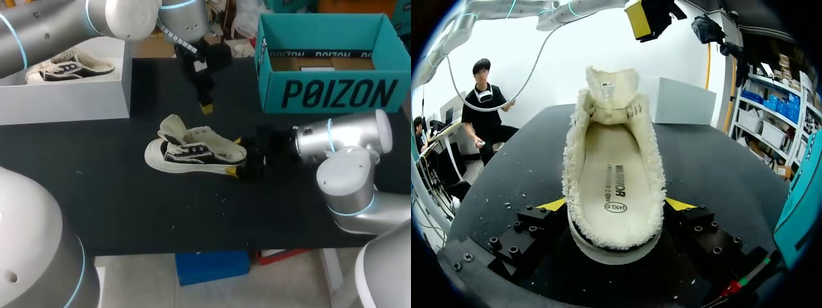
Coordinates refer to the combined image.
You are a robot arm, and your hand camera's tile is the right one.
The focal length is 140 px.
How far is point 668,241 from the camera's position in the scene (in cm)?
9.3

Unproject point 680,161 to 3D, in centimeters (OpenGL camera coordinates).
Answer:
(10.6, -1.5, -21.0)

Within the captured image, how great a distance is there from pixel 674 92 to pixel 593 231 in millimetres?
410

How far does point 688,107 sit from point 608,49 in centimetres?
121.6

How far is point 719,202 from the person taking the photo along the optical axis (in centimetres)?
12.5

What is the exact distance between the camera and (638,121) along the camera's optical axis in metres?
0.13

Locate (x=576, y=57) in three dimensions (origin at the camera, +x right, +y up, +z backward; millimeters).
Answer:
(-412, 974, -1100)

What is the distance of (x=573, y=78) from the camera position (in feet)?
3.99

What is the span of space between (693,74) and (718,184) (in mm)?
1759

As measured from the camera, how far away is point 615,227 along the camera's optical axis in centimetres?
7.7

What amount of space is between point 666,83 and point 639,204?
361mm

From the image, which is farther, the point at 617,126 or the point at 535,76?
the point at 535,76

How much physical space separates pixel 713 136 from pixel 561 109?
1.871 ft

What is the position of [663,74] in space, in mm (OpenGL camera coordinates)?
(539, 898, -1322)

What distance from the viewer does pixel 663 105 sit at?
1.215 ft

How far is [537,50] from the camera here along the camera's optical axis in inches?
36.56

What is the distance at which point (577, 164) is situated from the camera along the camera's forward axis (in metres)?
0.10

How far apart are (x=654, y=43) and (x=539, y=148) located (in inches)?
63.12

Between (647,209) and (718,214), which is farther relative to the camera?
(718,214)

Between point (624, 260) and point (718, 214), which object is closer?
point (624, 260)

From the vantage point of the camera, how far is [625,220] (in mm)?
83

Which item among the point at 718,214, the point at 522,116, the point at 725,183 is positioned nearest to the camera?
the point at 718,214

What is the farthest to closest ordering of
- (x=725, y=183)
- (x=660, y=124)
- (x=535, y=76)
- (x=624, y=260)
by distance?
(x=535, y=76) > (x=660, y=124) > (x=725, y=183) > (x=624, y=260)
